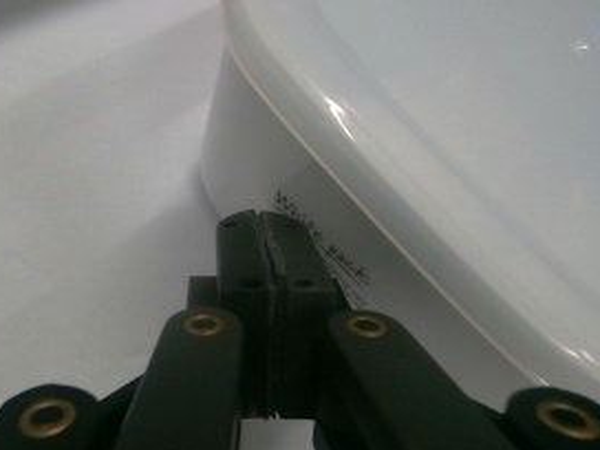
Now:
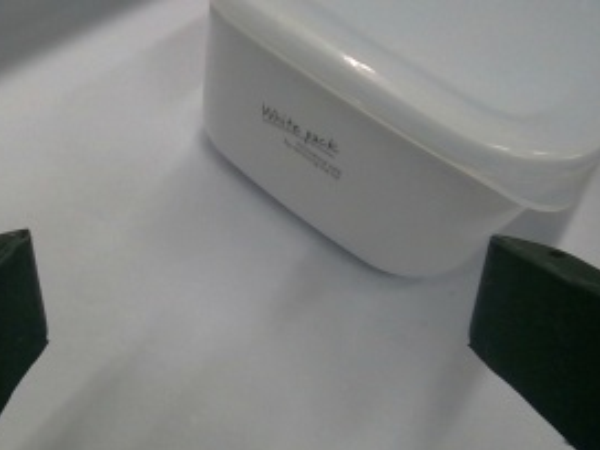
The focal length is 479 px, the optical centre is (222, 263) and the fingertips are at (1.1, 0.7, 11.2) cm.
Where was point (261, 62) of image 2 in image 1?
[283, 141]
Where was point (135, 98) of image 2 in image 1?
[120, 108]
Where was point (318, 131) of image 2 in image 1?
[347, 252]
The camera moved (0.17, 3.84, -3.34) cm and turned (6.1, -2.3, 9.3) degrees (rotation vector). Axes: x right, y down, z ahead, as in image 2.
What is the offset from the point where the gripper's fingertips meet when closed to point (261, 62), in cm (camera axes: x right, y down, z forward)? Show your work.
Same point in image 1: (283, 141)
Lens distortion: small
Without the rotation = (283, 141) rotated by (-6.1, 2.3, -9.3) degrees = (285, 184)
Disparity in y = 184 - 62 = 122 px
Pixels from centre = 184 - 263 = -79 px
Depth = (focal length · move down - pixels from centre · move ahead) / disparity = (479 · 3.84 - (-79) · (-3.34)) / 122 = (1839.36 - 263.86) / 122 = 1575.5 / 122 = 12.9 cm
Right of the camera = (x - centre x) · depth / focal length = (261 - 222) · 12.9 / 479 = 1.1 cm
Down from the camera = (y - centre y) · depth / focal length = (62 - 263) · 12.9 / 479 = -5.4 cm
From the fingertips = (right, down, depth) - fingertips = (1.1, -5.4, 12.9) - (1.1, 0.7, 11.2) = (0.0, -6.1, 1.7) cm
Between the fingers? no
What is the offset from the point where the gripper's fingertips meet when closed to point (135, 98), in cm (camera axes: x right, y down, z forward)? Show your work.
Same point in image 1: (120, 108)
Lens distortion: small
Without the rotation = (120, 108) rotated by (-6.1, 2.3, -9.3) degrees = (123, 180)
Disparity in y = 180 - 98 = 82 px
Pixels from centre = 180 - 263 = -83 px
Depth = (focal length · move down - pixels from centre · move ahead) / disparity = (479 · 3.84 - (-83) · (-3.34)) / 82 = (1839.36 - 277.22) / 82 = 1562.14 / 82 = 19.1 cm
Right of the camera = (x - centre x) · depth / focal length = (135 - 222) · 19.1 / 479 = -3.5 cm
Down from the camera = (y - centre y) · depth / focal length = (98 - 263) · 19.1 / 479 = -6.6 cm
From the fingertips = (right, down, depth) - fingertips = (-3.5, -6.6, 19.1) - (1.1, 0.7, 11.2) = (-4.6, -7.3, 7.9) cm
Between the fingers? no
